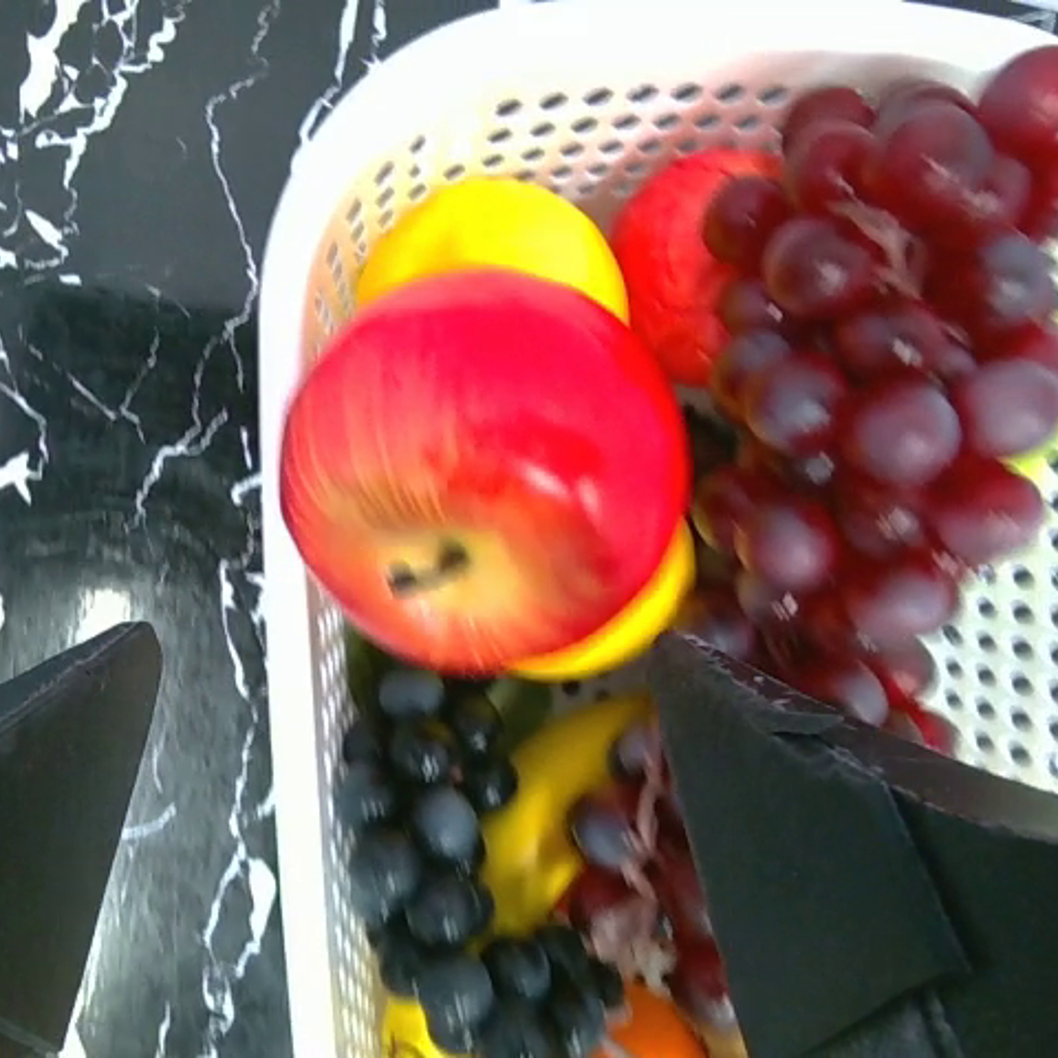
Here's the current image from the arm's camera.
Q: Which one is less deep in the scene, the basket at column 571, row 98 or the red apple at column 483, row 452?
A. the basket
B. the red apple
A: B.
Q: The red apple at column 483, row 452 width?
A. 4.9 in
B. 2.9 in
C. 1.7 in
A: B.
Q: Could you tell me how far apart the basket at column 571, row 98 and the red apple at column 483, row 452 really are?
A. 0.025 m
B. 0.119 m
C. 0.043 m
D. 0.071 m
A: B.
